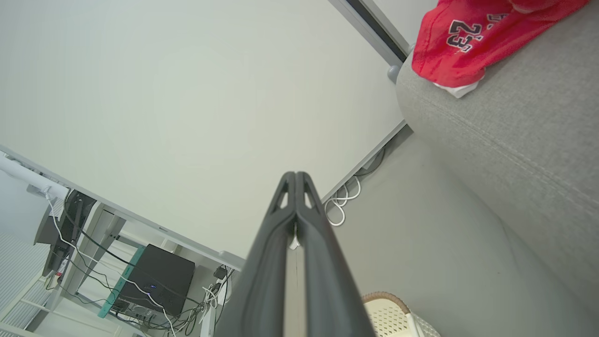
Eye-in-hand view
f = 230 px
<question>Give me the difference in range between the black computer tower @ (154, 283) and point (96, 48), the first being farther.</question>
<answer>118.4 cm</answer>
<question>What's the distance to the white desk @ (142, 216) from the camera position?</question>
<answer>87.4 cm</answer>
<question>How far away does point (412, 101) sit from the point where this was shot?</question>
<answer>37.2 cm</answer>
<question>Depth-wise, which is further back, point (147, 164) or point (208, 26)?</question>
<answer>point (147, 164)</answer>
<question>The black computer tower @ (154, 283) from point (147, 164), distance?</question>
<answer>149.3 cm</answer>
